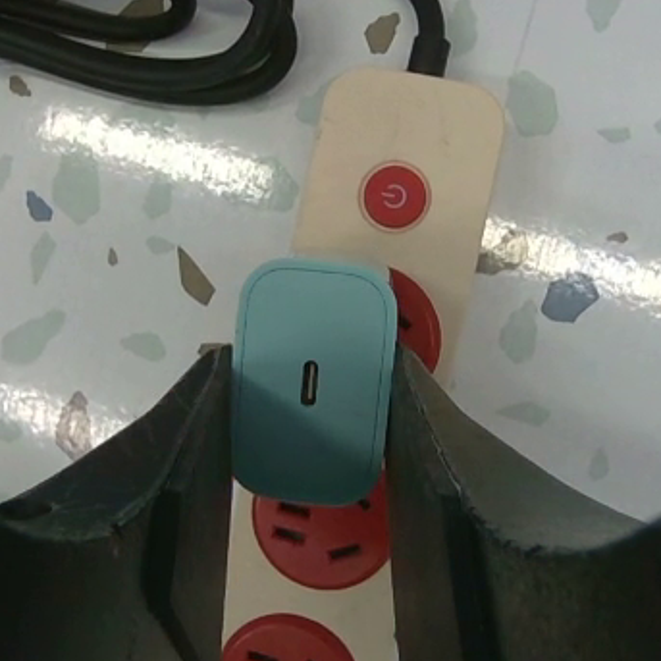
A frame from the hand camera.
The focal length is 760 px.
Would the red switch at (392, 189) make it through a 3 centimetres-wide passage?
Yes.
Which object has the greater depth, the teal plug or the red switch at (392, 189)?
The red switch.
